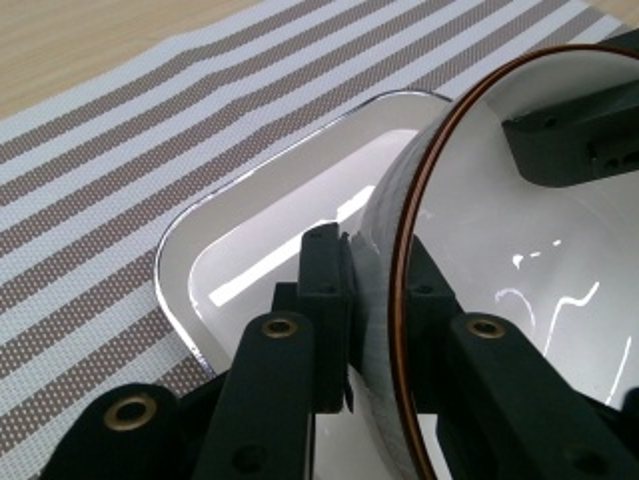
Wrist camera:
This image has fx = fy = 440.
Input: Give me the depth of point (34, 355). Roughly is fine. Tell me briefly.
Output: About 15 centimetres.
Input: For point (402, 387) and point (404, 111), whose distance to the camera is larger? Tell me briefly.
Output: That's point (404, 111).
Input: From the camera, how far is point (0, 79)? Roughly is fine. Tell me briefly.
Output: 22 centimetres, roughly.
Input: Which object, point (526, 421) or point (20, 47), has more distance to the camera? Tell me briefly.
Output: The more distant is point (20, 47).
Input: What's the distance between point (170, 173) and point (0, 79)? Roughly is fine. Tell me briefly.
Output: My estimate is 11 centimetres.
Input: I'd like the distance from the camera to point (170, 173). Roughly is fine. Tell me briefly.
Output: That's 19 centimetres.
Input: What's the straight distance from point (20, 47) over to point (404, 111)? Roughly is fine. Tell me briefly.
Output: About 21 centimetres.
